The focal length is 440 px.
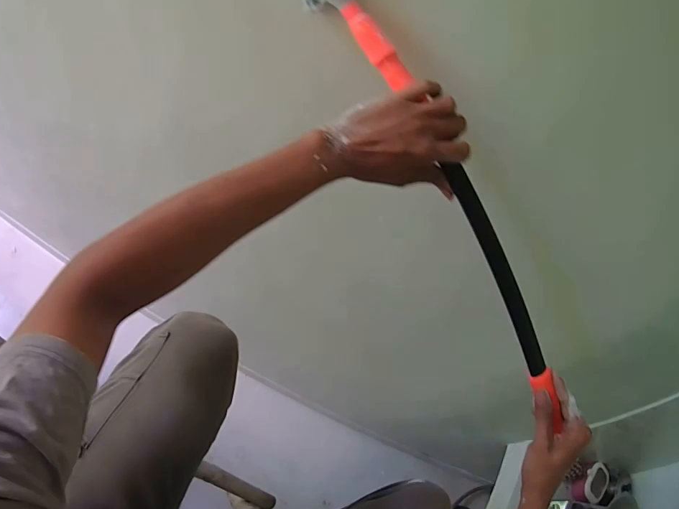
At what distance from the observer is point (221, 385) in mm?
470

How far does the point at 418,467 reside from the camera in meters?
1.858

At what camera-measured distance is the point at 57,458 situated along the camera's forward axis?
0.644 ft

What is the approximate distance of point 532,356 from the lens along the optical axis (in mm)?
475

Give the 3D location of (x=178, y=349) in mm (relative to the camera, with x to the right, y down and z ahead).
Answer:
(-162, 103, 432)

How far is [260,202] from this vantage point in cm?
38.1

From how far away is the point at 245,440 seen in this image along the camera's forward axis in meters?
1.606

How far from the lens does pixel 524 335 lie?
1.554 ft

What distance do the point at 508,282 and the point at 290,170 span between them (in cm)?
26.6

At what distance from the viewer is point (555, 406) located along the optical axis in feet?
1.516

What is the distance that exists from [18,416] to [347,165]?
340mm

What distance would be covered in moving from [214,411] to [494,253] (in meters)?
0.346

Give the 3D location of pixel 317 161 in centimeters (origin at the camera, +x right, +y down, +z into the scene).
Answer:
(-1.9, -8.4, 40.0)

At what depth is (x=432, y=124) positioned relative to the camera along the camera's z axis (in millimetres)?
409

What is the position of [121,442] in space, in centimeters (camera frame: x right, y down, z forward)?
(-20.7, 20.4, 39.0)
